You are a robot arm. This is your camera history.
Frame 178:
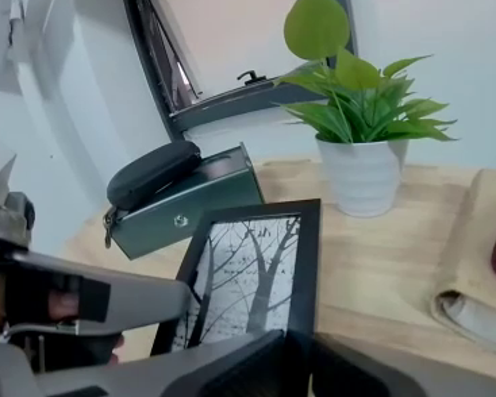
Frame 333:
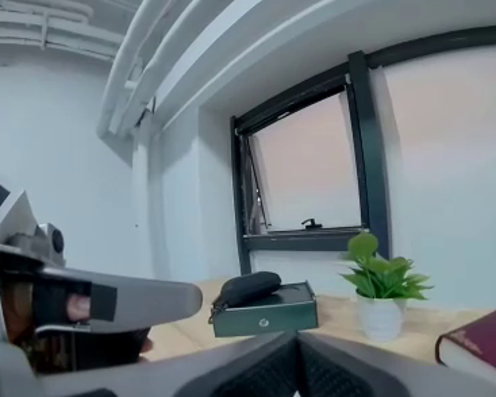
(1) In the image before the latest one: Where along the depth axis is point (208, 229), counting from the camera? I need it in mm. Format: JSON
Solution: {"result_mm": 176}
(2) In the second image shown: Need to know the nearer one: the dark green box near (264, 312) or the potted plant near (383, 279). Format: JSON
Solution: {"result": "potted plant"}
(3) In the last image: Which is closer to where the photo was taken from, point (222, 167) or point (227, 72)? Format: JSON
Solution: {"result": "point (227, 72)"}
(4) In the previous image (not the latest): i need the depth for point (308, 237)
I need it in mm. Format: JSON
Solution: {"result_mm": 133}
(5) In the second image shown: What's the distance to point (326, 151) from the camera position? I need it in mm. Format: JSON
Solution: {"result_mm": 1064}
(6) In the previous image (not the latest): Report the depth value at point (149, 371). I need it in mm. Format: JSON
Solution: {"result_mm": 58}
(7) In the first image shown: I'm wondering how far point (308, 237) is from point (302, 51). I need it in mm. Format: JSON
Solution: {"result_mm": 155}
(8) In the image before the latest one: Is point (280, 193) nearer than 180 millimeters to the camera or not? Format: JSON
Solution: {"result": false}
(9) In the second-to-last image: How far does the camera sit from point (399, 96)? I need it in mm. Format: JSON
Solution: {"result_mm": 181}
